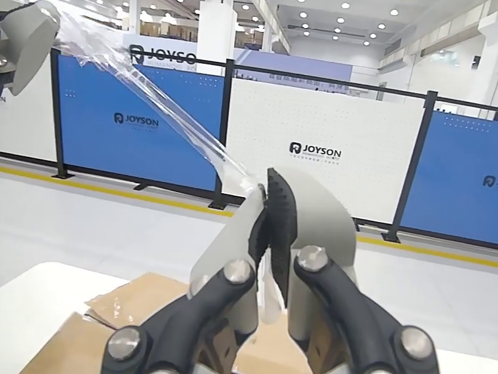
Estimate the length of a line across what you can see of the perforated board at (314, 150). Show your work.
Physical size ≈ 143.1 cm
Endpoints: (227, 135), (407, 166)
Apparent size = sqrt((407 - 227)^2 + (166 - 135)^2) = 183 px
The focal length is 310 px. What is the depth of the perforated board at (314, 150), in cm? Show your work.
Distance = focal length * physical size / apparent size = 310 * 143.1 / 183 = 242.4 cm
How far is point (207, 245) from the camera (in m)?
1.910
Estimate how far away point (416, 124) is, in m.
2.227
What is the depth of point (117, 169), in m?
2.598
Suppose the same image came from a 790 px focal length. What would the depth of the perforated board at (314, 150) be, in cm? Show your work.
Distance = focal length * physical size / apparent size = 790 * 143.1 / 183 = 617.8 cm
